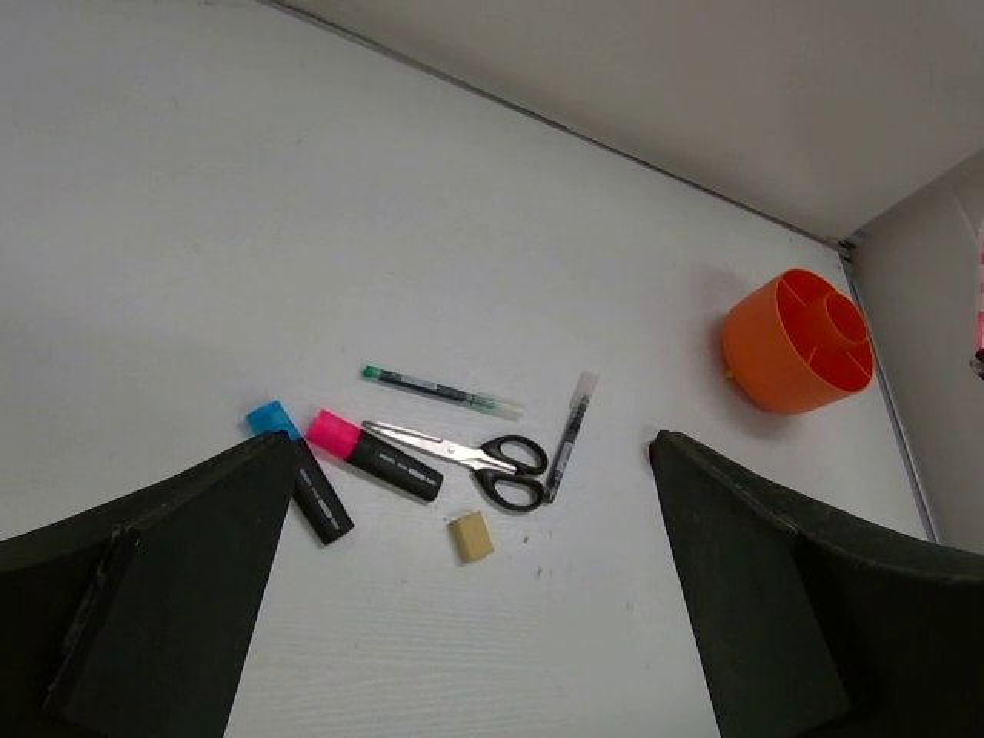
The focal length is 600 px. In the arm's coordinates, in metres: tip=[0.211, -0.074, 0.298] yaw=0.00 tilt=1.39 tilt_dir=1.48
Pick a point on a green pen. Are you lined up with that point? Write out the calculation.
Green pen: at (486, 403)
Going straight down, the gripper lands at: (287, 595)
Error right in the picture ~ 0.138 m
Error up in the picture ~ 0.161 m
Picture right, in the arm's axes = (cos(yaw), sin(yaw)) = (cos(0.00), sin(0.00)) = (1.000, 0.000)
Picture up, in the arm's axes = (-sin(yaw), cos(yaw)) = (0.000, 1.000)
Move = error right * picture right + error up * picture up = 0.138 * (1.000, 0.000) + 0.161 * (0.000, 1.000) = (0.138, 0.161) m
Target = tip + move = (0.211, -0.074) + (0.138, 0.161) = (0.349, 0.087) m
Distance to move = sqrt(0.138**2 + 0.161**2) = 0.212 m
Lined up (within 0.02 m)? 0.212 >= 0.02, so no
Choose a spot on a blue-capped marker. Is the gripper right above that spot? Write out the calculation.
Blue-capped marker: at (315, 498)
Going straight down, the gripper lands at: (287, 595)
Error right in the picture ~ 0.007 m
Error up in the picture ~ 0.061 m
Picture right, in the arm's axes = (cos(yaw), sin(yaw)) = (cos(0.00), sin(0.00)) = (1.000, 0.000)
Picture up, in the arm's axes = (-sin(yaw), cos(yaw)) = (0.000, 1.000)
Move = error right * picture right + error up * picture up = 0.007 * (1.000, 0.000) + 0.061 * (0.000, 1.000) = (0.007, 0.061) m
Target = tip + move = (0.211, -0.074) + (0.007, 0.061) = (0.218, -0.013) m
Distance to move = sqrt(0.007**2 + 0.061**2) = 0.061 m
Lined up (within 0.02 m)? 0.061 >= 0.02, so no
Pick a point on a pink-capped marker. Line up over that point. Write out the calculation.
Pink-capped marker: at (332, 434)
Going straight down, the gripper lands at: (287, 595)
Error right in the picture ~ 0.013 m
Error up in the picture ~ 0.107 m
Picture right, in the arm's axes = (cos(yaw), sin(yaw)) = (cos(0.00), sin(0.00)) = (1.000, 0.000)
Picture up, in the arm's axes = (-sin(yaw), cos(yaw)) = (0.000, 1.000)
Move = error right * picture right + error up * picture up = 0.013 * (1.000, 0.000) + 0.107 * (0.000, 1.000) = (0.013, 0.107) m
Target = tip + move = (0.211, -0.074) + (0.013, 0.107) = (0.224, 0.033) m
Distance to move = sqrt(0.013**2 + 0.107**2) = 0.108 m
Lined up before moving (within 0.02 m)? 0.108 >= 0.02, so no
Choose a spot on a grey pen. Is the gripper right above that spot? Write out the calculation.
Grey pen: at (589, 380)
Going straight down, the gripper lands at: (287, 595)
Error right in the picture ~ 0.249 m
Error up in the picture ~ 0.209 m
Picture right, in the arm's axes = (cos(yaw), sin(yaw)) = (cos(0.00), sin(0.00)) = (1.000, 0.000)
Picture up, in the arm's axes = (-sin(yaw), cos(yaw)) = (0.000, 1.000)
Move = error right * picture right + error up * picture up = 0.249 * (1.000, 0.000) + 0.209 * (0.000, 1.000) = (0.249, 0.209) m
Target = tip + move = (0.211, -0.074) + (0.249, 0.209) = (0.460, 0.135) m
Distance to move = sqrt(0.249**2 + 0.209**2) = 0.325 m
Lined up (within 0.02 m)? 0.325 >= 0.02, so no
